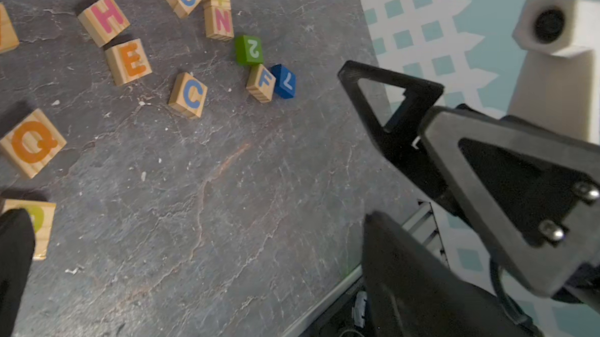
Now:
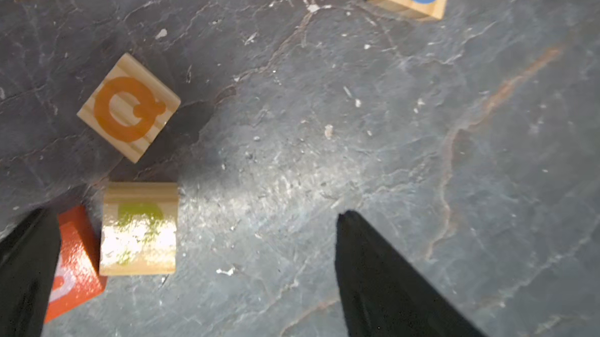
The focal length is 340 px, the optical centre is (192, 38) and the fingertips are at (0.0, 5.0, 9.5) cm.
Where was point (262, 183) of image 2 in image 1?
[103, 207]
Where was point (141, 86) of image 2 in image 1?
[44, 128]
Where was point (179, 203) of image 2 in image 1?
[51, 217]
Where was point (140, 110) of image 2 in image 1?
[41, 143]
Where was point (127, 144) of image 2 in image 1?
[29, 164]
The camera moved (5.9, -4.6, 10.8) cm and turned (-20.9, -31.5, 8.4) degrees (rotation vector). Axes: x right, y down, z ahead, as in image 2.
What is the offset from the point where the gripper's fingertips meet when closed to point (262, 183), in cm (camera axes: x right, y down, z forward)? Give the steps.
Same point in image 1: (103, 207)
Lens distortion: small
Without the rotation = (103, 207) rotated by (20.9, 31.5, -8.4) degrees = (311, 68)
Parallax in y = 68 - 183 = -115 px
Pixels from centre = 68 - 38 = 30 px
Depth = (focal length · move down - pixels from centre · move ahead) / parallax = (340 · (-4.6) - 30 · 10.8) / (-115) = (-1564 - 324) / (-115) = -1888 / (-115) = 16.4 cm
Right of the camera ≈ 3.3 cm
Down from the camera ≈ 6.5 cm
Offset = (right, down, depth) - fingertips = (3.3, 6.5, 16.4) - (0.0, 5.0, 9.5) = (3.3, 1.5, 6.9) cm
Between the fingers? no
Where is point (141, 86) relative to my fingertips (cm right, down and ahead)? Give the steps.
Same point in image 1: (44, 128)
Lens distortion: small
Without the rotation = (44, 128) rotated by (20.9, 31.5, -8.4) degrees = (247, 3)
Parallax in x = 247 - 141 = 106 px
Pixels from centre = 247 - 192 = 55 px
Depth = (focal length · move right - pixels from centre · move ahead) / parallax = (340 · 5.9 - 55 · 10.8) / 106 = (2006 - 594) / 106 = 1412 / 106 = 13.3 cm
Right of the camera = (x - centre x) · depth / focal length = (141 - 192) · 13.3 / 340 = -2.0 cm
Down from the camera = (y - centre y) · depth / focal length = (86 - 38) · 13.3 / 340 = 1.9 cm
Offset = (right, down, depth) - fingertips = (-2.0, 1.9, 13.3) - (0.0, 5.0, 9.5) = (-2.0, -3.1, 3.8) cm
Between the fingers? no
